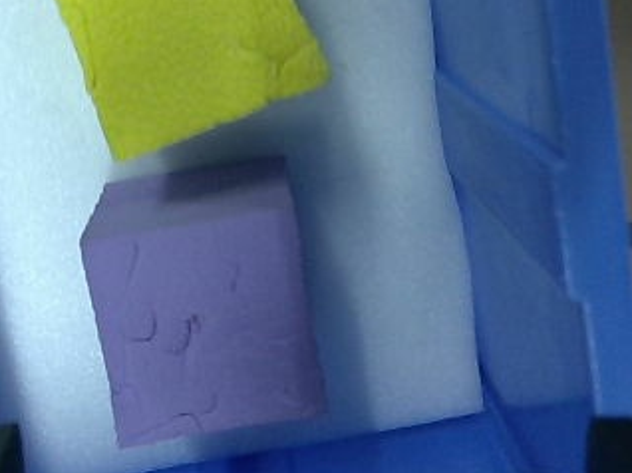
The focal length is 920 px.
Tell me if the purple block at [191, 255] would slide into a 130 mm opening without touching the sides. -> yes
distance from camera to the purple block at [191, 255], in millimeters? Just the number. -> 240
